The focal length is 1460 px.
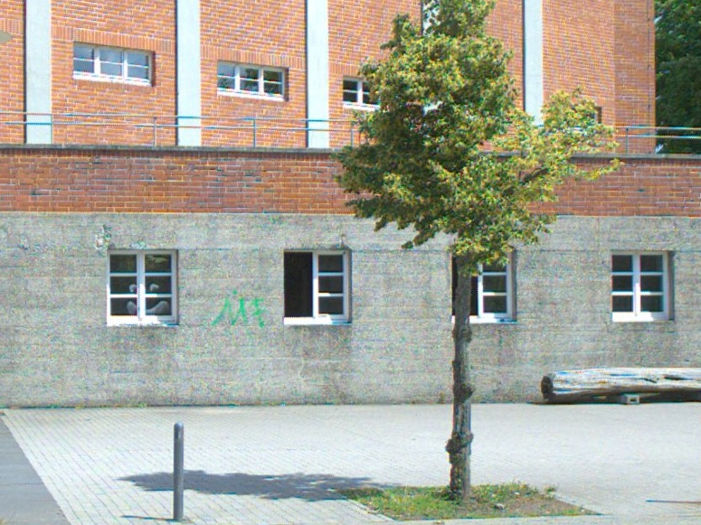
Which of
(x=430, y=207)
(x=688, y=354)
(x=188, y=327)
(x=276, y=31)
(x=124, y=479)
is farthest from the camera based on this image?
(x=276, y=31)

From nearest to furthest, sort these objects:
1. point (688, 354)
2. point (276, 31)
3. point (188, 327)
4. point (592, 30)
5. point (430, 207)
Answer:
point (430, 207), point (188, 327), point (688, 354), point (276, 31), point (592, 30)

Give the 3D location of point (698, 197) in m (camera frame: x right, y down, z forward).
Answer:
(6.13, -1.09, 26.57)

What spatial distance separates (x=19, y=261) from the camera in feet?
75.5

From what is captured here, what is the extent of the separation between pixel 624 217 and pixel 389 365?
497 centimetres

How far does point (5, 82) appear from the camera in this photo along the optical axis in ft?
82.7

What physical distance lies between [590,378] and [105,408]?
8243mm

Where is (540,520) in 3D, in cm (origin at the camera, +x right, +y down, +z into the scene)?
(158, 206, 1239)

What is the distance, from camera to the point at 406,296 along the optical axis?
2488 cm

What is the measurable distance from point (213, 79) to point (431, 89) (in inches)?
606

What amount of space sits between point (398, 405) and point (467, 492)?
430 inches

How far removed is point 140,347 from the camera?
23.5m

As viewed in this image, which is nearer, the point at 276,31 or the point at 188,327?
the point at 188,327

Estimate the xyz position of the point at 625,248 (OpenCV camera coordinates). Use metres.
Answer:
(4.78, -0.23, 26.14)

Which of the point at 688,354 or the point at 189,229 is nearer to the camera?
the point at 189,229

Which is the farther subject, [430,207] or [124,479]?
[124,479]

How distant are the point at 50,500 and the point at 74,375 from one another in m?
10.3

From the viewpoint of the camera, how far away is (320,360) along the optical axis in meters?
24.4

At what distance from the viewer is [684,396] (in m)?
26.2

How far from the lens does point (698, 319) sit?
26.5m

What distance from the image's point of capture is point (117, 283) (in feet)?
94.0

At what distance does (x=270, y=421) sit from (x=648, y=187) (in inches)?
355

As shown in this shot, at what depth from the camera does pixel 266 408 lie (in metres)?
23.2
